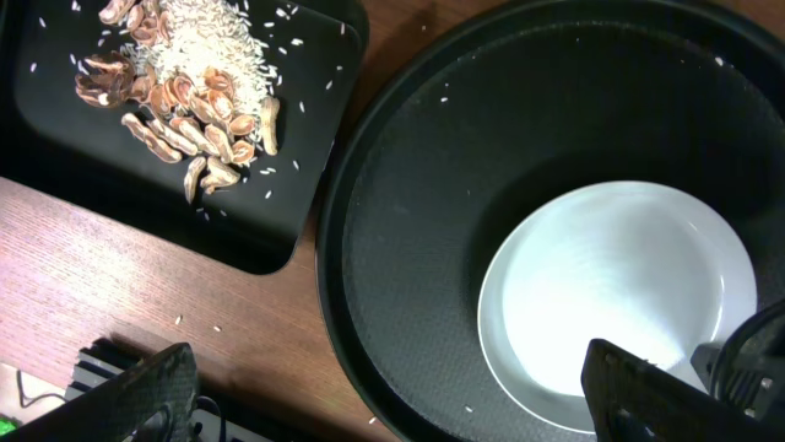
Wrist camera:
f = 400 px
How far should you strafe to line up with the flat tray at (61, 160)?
25.4 centimetres left.
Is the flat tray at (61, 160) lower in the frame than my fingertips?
No.
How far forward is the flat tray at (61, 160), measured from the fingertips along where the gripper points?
22.0 centimetres.
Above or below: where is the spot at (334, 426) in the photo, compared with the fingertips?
Below.
